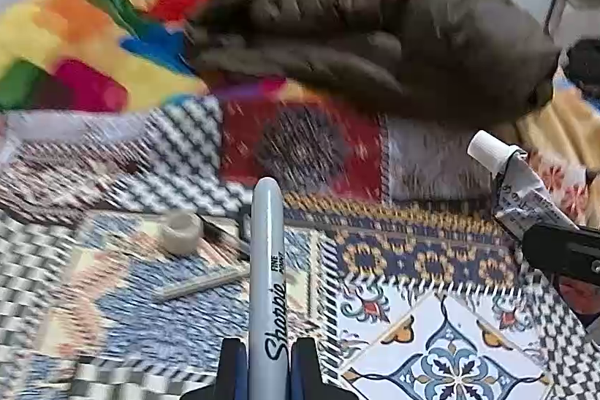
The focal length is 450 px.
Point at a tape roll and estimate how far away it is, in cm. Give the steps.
Pixel: (183, 232)
Edges: (175, 256), (186, 211)
Span in pixels = √((186 − 175)² + (256 − 211)²) = 46 px
Real span ≈ 4.4 cm
Distance from the camera = focal length × real span / span in pixels = 450 × 4.4 / 46 = 43.0 cm
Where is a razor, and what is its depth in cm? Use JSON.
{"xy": [198, 283], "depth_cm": 38.0}
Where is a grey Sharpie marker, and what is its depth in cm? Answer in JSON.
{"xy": [269, 281], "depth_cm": 13.1}
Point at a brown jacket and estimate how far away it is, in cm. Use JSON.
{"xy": [381, 39], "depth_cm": 50.5}
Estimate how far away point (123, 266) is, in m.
0.392
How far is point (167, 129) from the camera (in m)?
0.561
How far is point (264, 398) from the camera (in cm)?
10.6
